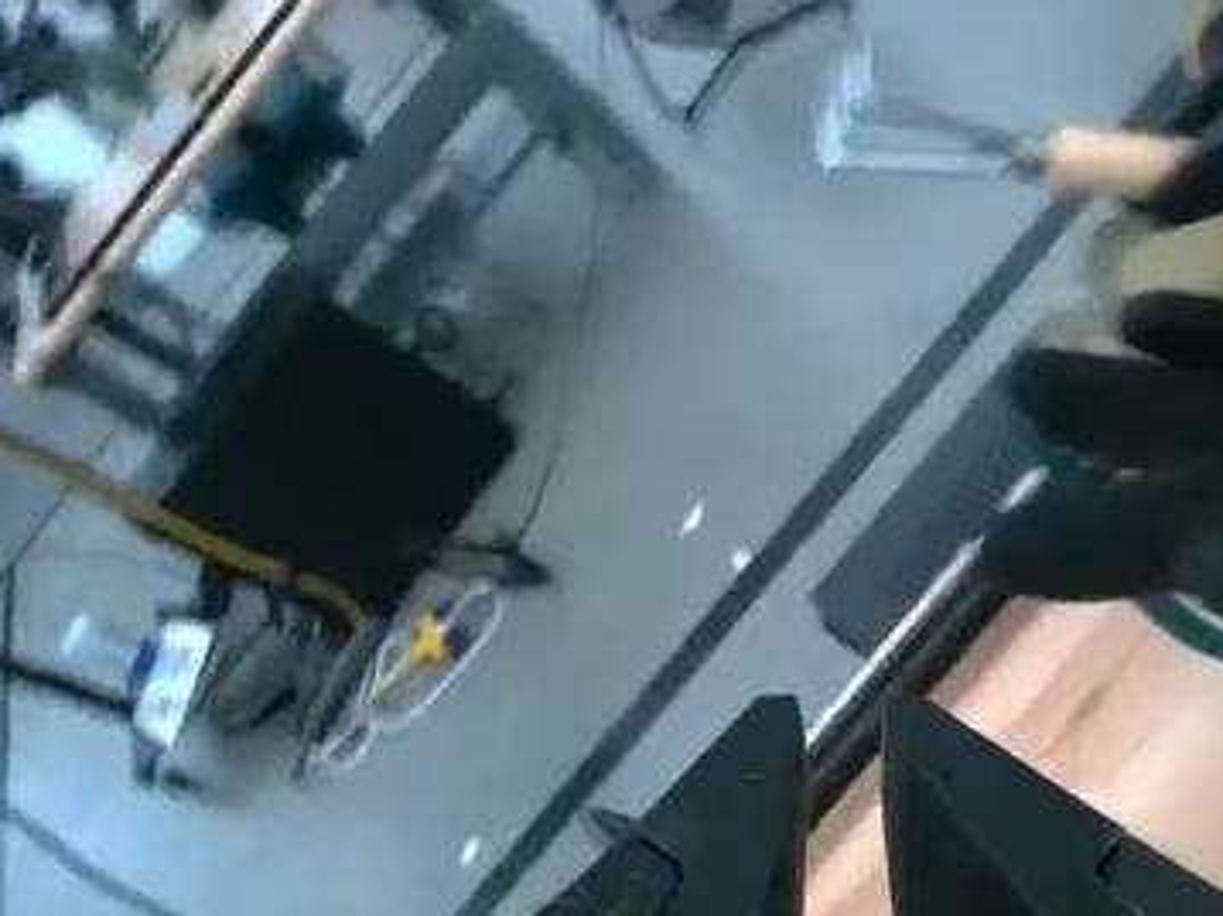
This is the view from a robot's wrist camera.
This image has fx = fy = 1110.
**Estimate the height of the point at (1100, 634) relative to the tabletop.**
0.0 centimeters

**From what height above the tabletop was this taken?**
42.0 centimeters

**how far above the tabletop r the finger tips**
33.1 centimeters

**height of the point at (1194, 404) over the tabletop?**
17.6 centimeters

